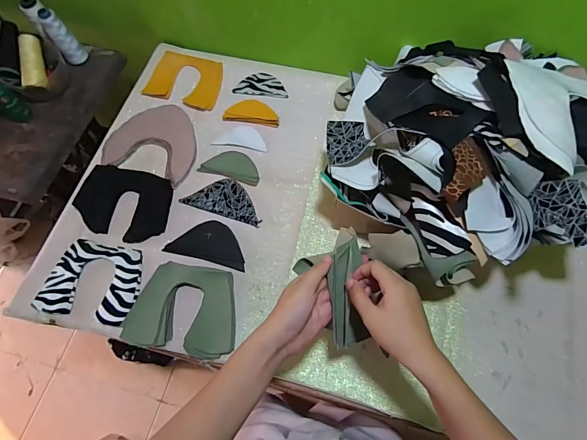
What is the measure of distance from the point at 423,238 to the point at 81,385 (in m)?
1.307

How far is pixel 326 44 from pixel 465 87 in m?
0.336

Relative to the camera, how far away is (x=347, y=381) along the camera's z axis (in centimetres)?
51.8

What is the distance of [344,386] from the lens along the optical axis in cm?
51.4

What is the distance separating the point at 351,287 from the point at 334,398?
22.8 cm

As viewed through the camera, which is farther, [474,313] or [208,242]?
[208,242]

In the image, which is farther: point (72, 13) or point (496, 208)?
point (72, 13)

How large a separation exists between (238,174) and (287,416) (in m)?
0.424

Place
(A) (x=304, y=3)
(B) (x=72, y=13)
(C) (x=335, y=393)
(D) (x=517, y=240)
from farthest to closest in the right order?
(B) (x=72, y=13) > (A) (x=304, y=3) > (C) (x=335, y=393) > (D) (x=517, y=240)

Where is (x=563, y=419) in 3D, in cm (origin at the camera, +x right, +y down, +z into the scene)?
(37.6, 27.8, 46.6)

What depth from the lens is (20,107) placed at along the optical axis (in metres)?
0.735

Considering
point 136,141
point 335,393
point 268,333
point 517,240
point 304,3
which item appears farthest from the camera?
point 136,141

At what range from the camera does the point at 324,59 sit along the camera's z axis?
0.714m

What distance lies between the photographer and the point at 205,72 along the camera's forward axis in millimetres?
759

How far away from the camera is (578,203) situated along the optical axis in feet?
1.176

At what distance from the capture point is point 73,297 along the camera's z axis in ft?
1.970

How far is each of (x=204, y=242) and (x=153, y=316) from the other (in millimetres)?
141

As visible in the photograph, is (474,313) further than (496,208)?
Yes

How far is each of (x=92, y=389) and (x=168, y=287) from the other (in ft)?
3.094

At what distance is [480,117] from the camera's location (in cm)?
42.7

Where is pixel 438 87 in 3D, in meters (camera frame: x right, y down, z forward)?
(0.193, -0.175, 0.454)

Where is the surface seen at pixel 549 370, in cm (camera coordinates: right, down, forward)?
(37.4, 21.9, 49.1)

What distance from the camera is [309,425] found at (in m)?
0.522
